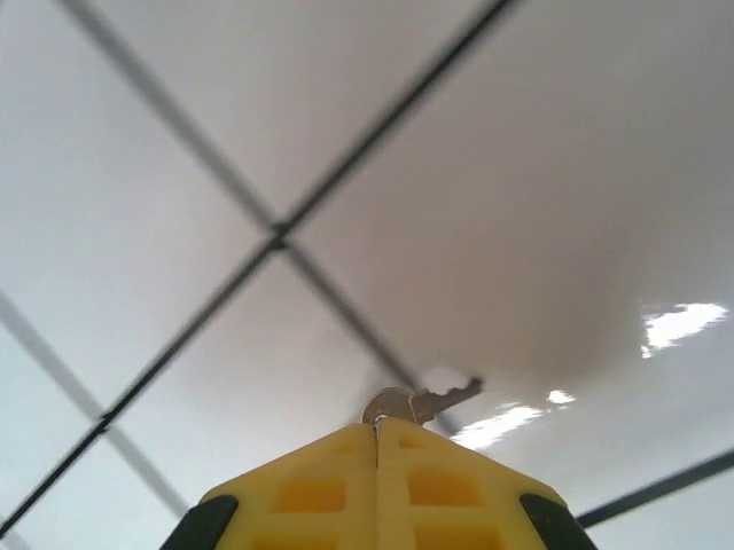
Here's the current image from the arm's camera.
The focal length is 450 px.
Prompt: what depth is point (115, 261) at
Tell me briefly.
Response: About 13.1 cm from the camera.

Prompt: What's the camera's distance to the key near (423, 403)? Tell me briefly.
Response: Somewhere near 11.2 cm.

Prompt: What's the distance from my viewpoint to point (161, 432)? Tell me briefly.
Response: It's roughly 14.6 cm from the lens.

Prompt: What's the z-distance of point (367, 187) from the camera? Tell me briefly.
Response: The depth is 10.1 cm.

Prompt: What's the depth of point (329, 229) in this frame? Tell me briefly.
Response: Roughly 10.7 cm.

